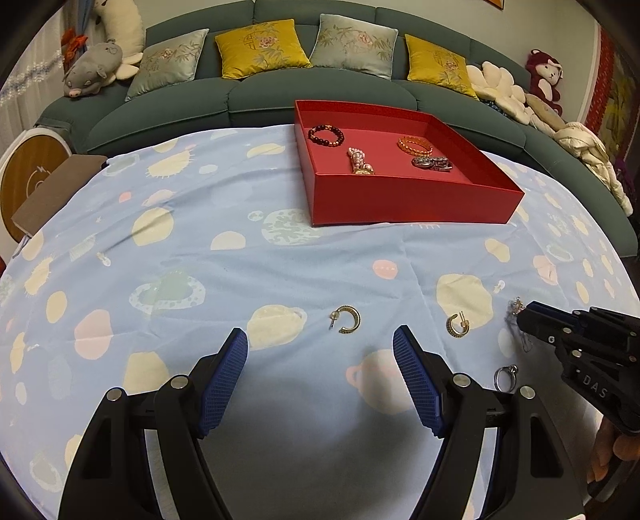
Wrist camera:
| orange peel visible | no |
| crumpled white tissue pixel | crumpled white tissue not found |
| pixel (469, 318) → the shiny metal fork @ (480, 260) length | not in view |
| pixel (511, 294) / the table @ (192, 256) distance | 10.7 inches |
